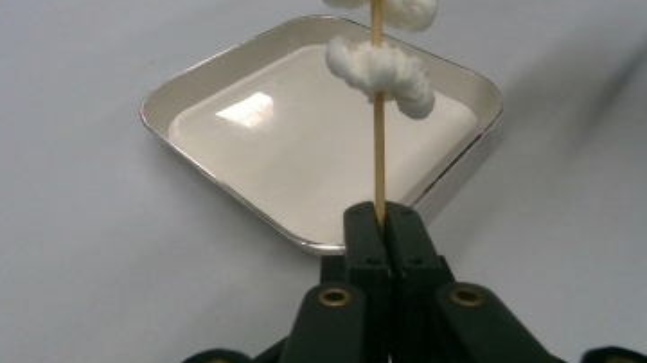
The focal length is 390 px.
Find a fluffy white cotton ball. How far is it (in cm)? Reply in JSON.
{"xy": [376, 69], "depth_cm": 9.9}
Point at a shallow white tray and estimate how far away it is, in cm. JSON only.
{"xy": [257, 115], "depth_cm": 22.0}
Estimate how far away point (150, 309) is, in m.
0.148
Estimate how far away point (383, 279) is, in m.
0.079
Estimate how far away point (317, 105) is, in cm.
22.7
